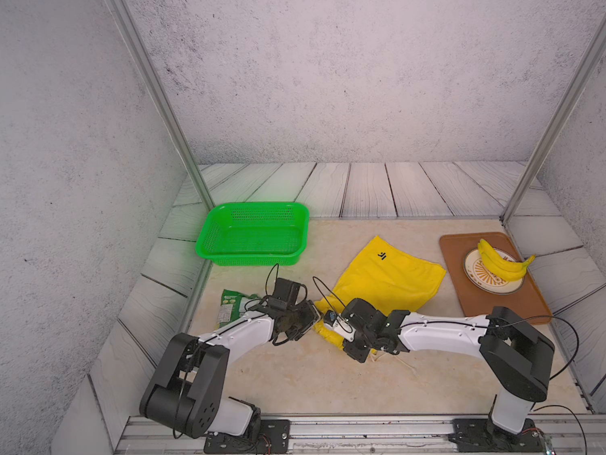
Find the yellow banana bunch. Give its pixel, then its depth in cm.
(515, 271), 100.6 cm
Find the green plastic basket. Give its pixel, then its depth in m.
(230, 234), 1.180 m
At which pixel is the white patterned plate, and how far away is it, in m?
(475, 270), 1.058 m
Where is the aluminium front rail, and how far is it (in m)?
(564, 437), 0.754 m
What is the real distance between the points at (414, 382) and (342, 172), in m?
0.720
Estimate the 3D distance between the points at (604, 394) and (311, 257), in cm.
93.6
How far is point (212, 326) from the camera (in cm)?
93.6
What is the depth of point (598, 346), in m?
0.827
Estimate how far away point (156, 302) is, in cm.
85.0
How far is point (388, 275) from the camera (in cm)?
103.6
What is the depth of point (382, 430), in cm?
76.1
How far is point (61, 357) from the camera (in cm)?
58.4
